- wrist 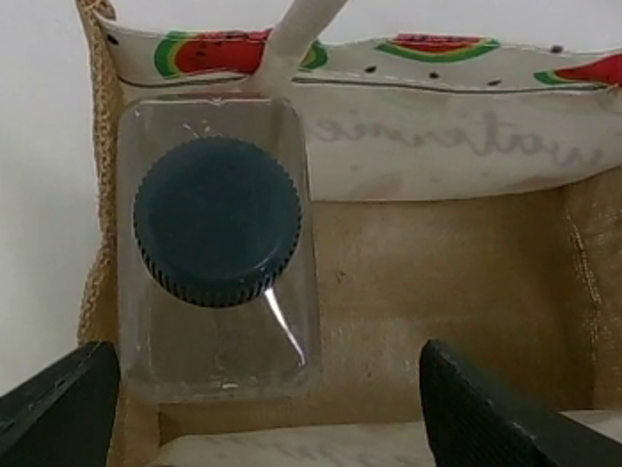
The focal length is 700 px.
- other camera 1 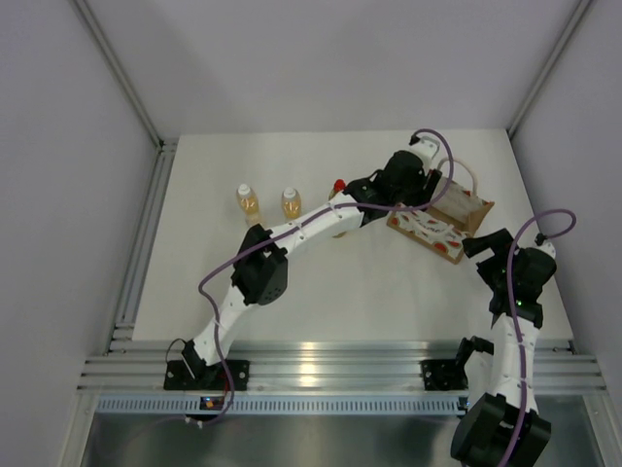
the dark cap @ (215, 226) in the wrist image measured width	3.5cm
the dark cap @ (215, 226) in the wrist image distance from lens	14.5cm
